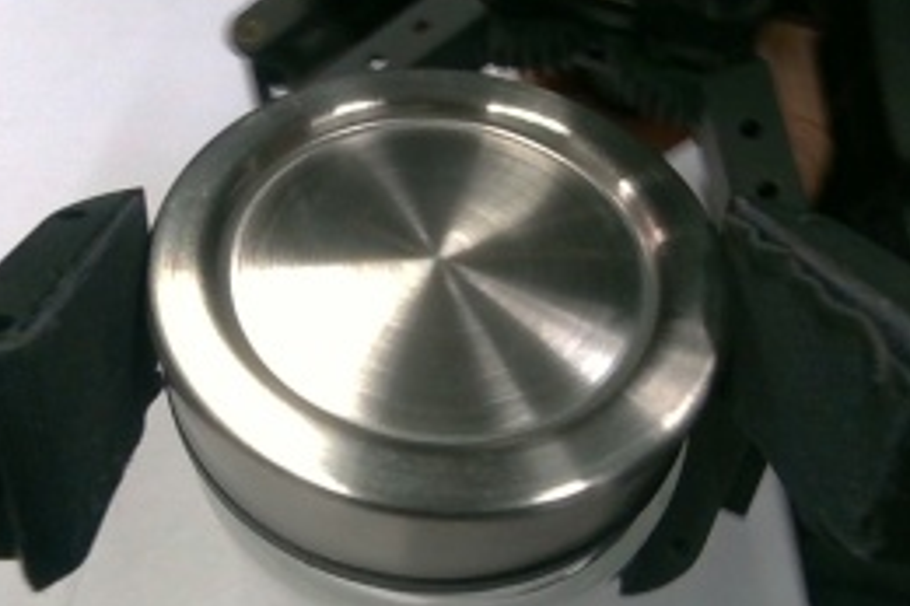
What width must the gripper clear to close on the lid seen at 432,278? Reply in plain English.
It's about 2.6 inches across.
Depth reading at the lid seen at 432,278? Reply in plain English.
Depth: 3.7 inches.
